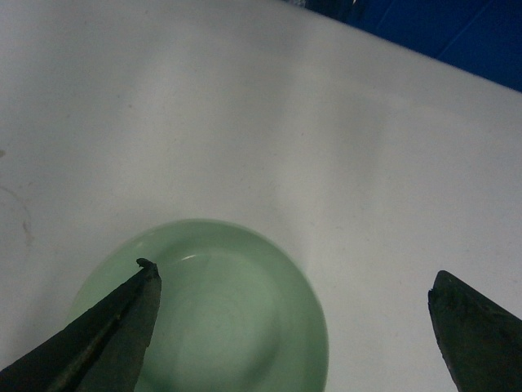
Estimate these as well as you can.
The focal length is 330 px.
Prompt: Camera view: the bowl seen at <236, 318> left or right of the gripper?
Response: left

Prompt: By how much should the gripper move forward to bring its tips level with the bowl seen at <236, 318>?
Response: 0.052m

